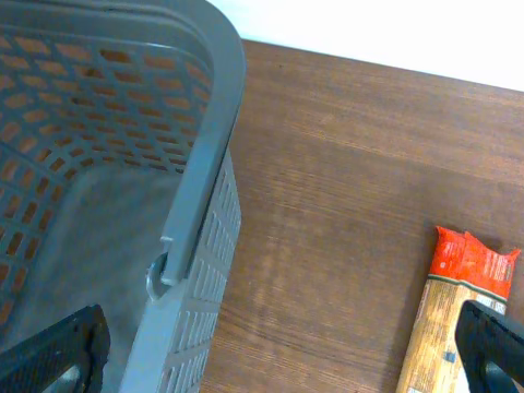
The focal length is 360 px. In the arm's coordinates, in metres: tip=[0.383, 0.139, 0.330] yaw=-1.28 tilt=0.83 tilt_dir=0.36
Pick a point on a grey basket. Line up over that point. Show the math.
Grey basket: pixel (83, 85)
Going straight down, the gripper lands at: (305, 333)
Error right in the image ≈ -0.192 m
Error up in the image ≈ 0.204 m
Image right, in the arm's axes = (cos(yaw), sin(yaw)) = (cos(-1.28), sin(-1.28)) = (0.287, -0.958)
Image up, in the arm's axes = (-sin(yaw), cos(yaw)) = (0.958, 0.287)
Move = error right * image right + error up * image up = -0.192 * (0.287, -0.958) + 0.204 * (0.958, 0.287) = (0.140, 0.242) m
Target = tip + move = (0.383, 0.139) + (0.140, 0.242) = (0.523, 0.381) m
Distance to move = sqrt(0.140^2 + 0.242^2) = 0.280 m
Lined up before moving (within 0.02 m)? 0.280 >= 0.02, so no
